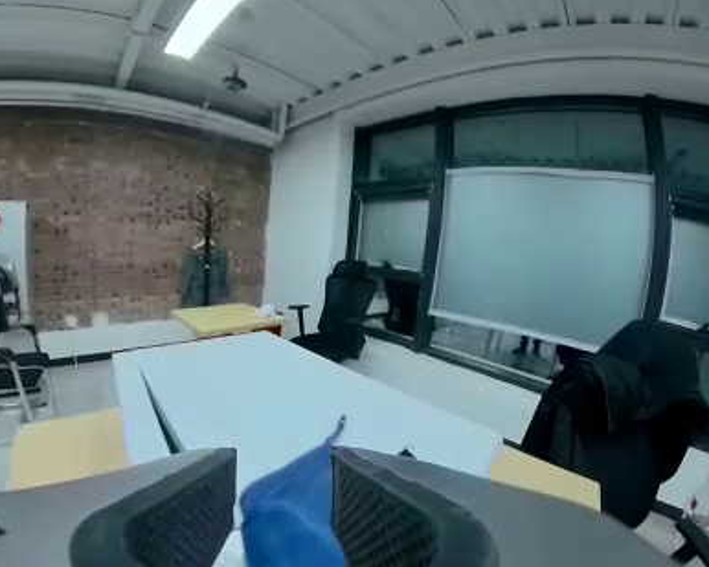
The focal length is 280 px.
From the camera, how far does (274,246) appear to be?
3.36 meters

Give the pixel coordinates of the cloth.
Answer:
[294,553]

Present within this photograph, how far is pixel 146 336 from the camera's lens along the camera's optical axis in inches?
92.26

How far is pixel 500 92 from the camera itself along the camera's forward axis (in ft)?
6.55

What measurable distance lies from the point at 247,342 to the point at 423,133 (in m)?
2.75

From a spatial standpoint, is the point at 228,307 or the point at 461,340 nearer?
the point at 228,307

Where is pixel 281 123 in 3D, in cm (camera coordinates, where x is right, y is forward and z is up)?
(-74.7, 294.3, 185.9)

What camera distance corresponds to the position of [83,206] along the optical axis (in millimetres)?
1771

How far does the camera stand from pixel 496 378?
7.191ft

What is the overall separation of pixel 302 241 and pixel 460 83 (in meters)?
2.10

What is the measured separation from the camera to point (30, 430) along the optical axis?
30.4 cm

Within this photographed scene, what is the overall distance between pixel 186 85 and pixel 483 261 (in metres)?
3.26

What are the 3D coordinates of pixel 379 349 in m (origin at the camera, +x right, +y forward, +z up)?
(0.245, 2.624, -0.617)

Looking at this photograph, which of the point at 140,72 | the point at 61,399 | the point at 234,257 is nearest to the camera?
the point at 61,399

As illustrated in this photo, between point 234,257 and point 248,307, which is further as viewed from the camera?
point 234,257

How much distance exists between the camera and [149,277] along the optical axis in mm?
2360

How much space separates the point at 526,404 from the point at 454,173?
1.90 m

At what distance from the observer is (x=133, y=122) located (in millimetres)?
2026
